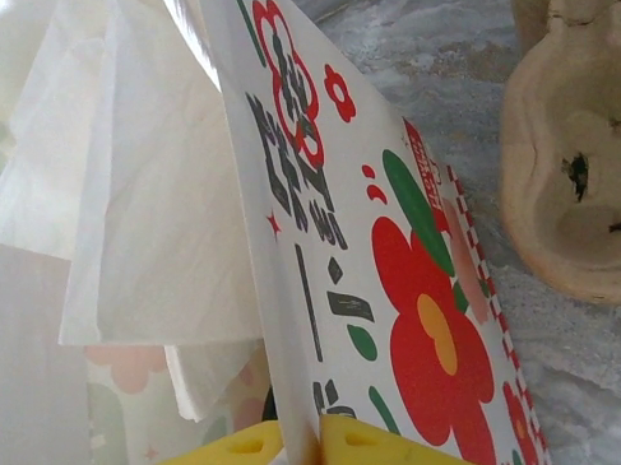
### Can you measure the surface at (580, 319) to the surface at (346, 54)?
around 25.8 centimeters

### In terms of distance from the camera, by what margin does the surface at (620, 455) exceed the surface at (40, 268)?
around 10.4 centimeters

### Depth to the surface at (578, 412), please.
around 28.1 centimeters

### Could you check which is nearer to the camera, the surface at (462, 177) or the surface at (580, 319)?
the surface at (580, 319)

